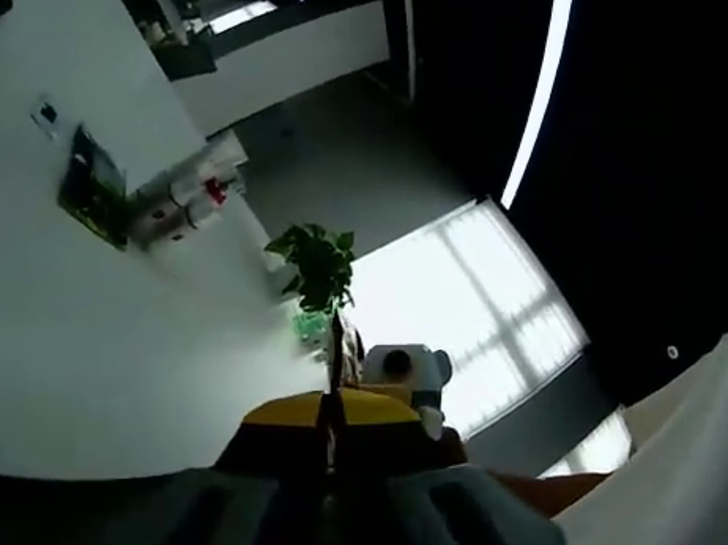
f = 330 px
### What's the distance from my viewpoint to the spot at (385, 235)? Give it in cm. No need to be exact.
293 centimetres

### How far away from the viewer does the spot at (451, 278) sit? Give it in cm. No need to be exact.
279 centimetres

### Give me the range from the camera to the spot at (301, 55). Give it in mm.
2509 millimetres

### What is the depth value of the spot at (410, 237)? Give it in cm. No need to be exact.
292 centimetres

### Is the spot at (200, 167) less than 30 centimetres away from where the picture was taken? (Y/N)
N

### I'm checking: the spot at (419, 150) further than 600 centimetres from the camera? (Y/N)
N

